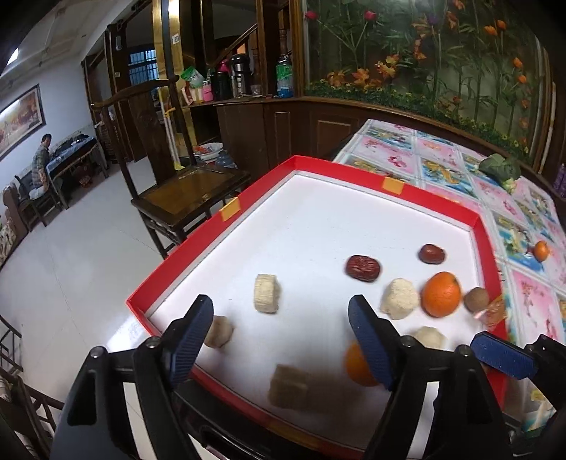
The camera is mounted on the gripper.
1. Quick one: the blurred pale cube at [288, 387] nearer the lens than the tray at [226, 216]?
Yes
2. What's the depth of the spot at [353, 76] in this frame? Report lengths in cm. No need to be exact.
102cm
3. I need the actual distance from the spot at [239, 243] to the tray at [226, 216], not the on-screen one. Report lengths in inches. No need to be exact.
1in
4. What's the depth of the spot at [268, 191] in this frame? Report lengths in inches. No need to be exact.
10in
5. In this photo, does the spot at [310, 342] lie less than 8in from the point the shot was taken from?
Yes
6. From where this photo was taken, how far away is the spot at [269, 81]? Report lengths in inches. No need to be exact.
48in
